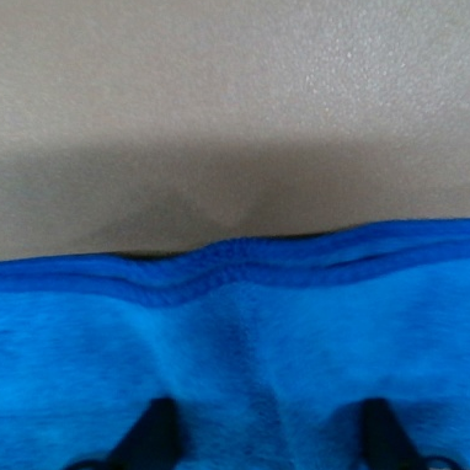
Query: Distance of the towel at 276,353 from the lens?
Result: That's 14.2cm.
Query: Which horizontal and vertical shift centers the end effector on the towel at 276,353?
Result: I'd say 0.3cm to the right and 2.9cm up.
